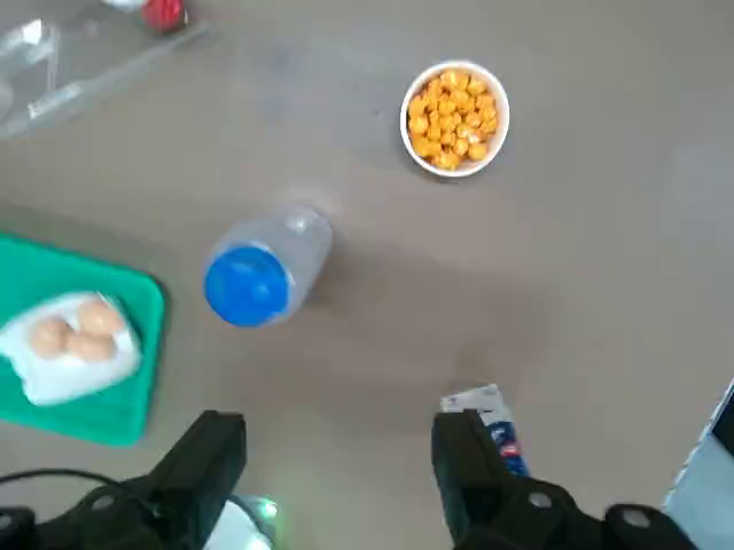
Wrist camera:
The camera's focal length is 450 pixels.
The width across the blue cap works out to 64 millimeters.
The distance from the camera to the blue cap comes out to 333 millimeters.
